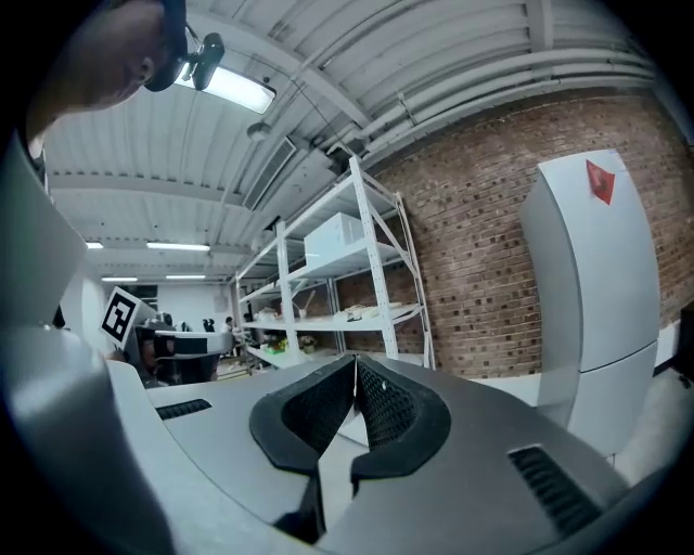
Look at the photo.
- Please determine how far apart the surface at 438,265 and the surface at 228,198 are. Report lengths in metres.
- 2.8 m
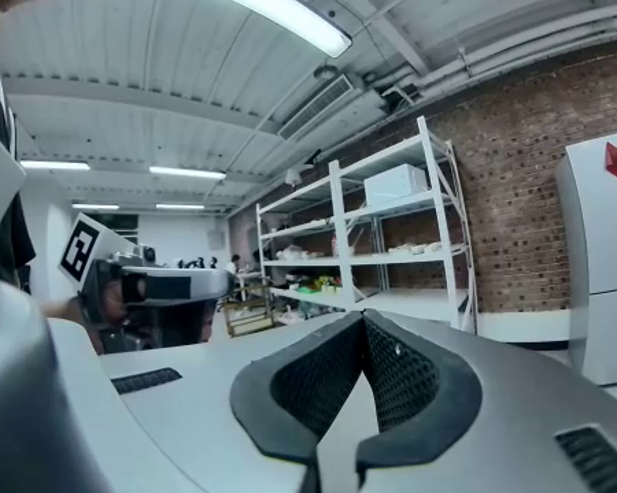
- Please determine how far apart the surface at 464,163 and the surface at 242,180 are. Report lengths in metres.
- 4.3 m
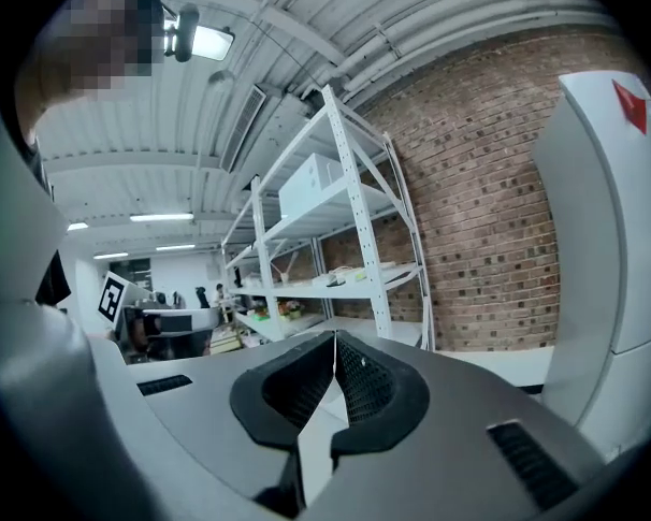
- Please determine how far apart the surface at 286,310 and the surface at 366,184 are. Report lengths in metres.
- 1.5 m
